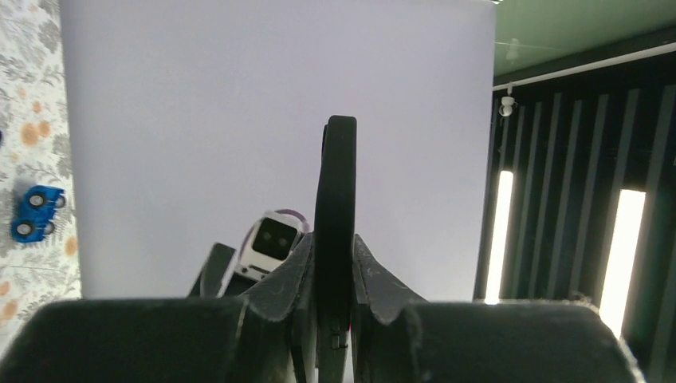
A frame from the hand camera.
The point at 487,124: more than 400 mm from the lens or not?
Yes
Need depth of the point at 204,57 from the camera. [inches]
29
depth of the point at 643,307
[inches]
62
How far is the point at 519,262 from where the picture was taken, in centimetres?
239
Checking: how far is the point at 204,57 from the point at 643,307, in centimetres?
207
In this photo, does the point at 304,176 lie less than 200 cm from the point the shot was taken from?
Yes
